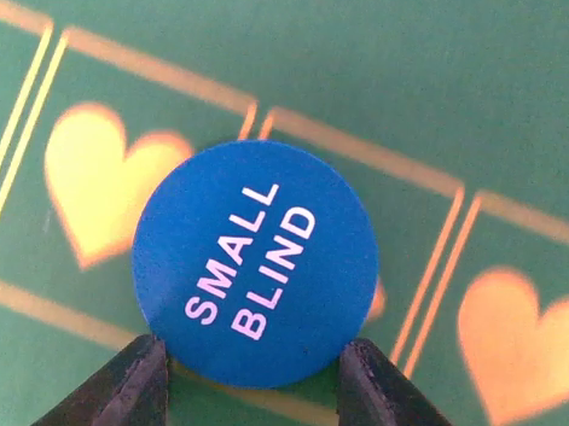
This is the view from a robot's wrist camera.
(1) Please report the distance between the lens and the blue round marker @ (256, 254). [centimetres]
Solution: Approximately 8.8 centimetres.
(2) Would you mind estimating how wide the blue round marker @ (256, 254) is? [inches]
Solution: Approximately 1.8 inches.
